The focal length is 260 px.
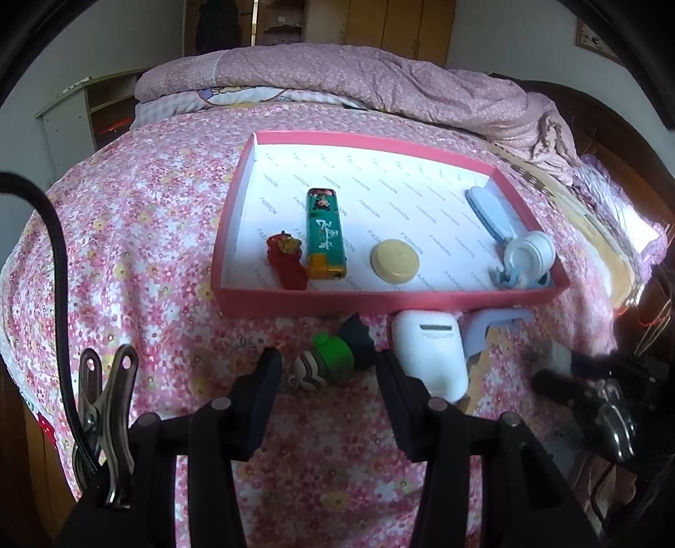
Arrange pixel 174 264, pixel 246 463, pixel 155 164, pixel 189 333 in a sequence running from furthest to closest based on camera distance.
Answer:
pixel 155 164 → pixel 174 264 → pixel 189 333 → pixel 246 463

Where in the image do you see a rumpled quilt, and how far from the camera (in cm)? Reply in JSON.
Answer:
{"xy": [379, 80], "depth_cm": 58.0}

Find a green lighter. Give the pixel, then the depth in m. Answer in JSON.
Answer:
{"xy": [325, 231], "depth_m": 0.166}

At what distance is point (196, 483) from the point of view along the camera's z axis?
0.140 feet

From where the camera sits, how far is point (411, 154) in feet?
0.764

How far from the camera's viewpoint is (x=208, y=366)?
0.123 meters

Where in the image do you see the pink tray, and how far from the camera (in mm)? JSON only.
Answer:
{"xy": [379, 301], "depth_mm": 135}

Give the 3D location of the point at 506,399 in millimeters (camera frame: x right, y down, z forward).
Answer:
(120, 74, 130)

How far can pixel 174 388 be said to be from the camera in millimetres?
114

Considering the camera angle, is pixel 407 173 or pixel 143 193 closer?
pixel 143 193

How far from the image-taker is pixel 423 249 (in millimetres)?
185

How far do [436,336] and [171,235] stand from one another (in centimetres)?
19.4

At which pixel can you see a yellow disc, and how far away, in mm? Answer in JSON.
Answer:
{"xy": [395, 261], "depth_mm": 161}

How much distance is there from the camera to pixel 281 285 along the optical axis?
15.2 centimetres

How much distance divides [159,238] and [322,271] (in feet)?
0.422

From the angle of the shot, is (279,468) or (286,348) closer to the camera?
(279,468)

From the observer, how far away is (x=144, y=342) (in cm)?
12.2

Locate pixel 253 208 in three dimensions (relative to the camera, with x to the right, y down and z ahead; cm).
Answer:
(-5.7, -6.2, 18.6)

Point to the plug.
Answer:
(557,353)

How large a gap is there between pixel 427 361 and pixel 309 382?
0.060 meters

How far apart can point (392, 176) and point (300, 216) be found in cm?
11.3

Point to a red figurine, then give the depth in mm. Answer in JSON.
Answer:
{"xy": [287, 261], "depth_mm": 152}

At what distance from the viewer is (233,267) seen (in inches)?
6.15
